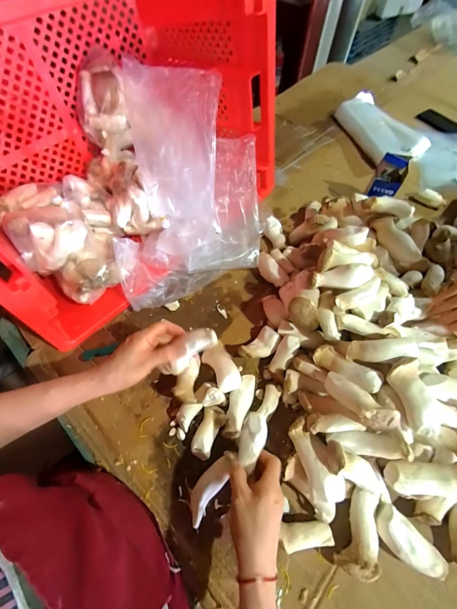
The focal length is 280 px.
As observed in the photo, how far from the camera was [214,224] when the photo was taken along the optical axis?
59.5cm

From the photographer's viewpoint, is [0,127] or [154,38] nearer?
[0,127]

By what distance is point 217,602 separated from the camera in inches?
14.89

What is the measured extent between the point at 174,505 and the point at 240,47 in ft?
2.649

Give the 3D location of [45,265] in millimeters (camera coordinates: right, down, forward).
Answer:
(-328, -70, 509)

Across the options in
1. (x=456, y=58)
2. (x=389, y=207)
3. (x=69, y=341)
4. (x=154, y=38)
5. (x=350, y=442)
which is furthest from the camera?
(x=456, y=58)

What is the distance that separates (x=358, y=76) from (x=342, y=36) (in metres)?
1.061

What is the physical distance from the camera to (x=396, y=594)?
37.9 cm

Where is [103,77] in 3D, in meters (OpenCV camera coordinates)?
(-0.254, -0.461, 0.577)

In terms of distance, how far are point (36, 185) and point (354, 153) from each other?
874 mm

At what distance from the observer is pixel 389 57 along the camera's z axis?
1.196 metres

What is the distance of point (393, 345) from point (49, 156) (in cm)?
77.9

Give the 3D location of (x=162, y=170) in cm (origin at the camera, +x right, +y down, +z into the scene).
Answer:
(-12.9, -26.4, 56.1)

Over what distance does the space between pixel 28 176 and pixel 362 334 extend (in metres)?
0.755

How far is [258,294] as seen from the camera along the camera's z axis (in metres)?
0.615

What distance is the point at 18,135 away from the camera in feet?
1.880

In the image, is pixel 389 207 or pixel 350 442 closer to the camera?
pixel 350 442

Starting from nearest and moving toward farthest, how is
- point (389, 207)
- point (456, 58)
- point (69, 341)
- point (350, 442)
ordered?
point (350, 442), point (69, 341), point (389, 207), point (456, 58)

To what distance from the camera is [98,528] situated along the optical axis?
279 millimetres

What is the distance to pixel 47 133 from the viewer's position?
1.996ft

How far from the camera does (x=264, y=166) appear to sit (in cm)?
69.1

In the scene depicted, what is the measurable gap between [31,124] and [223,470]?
2.455 ft
